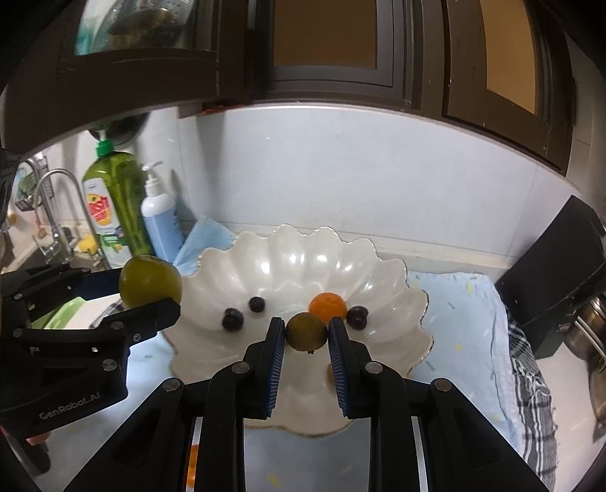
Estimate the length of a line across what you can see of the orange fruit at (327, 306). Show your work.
Actual size ≈ 4.0 cm
Edge pixels: (315, 296), (342, 318)
Size in the image = sqrt((342 - 315)^2 + (318 - 296)^2) = 35 px
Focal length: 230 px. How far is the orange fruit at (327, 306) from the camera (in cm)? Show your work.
Distance from the camera = focal length * actual size / size in the image = 230 * 4.0 / 35 = 26.3 cm
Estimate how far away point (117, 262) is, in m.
0.323
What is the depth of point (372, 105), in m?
0.316
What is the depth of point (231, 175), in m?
0.330
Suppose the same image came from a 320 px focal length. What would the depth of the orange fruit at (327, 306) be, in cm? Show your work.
Distance from the camera = focal length * actual size / size in the image = 320 * 4.0 / 35 = 36.6 cm
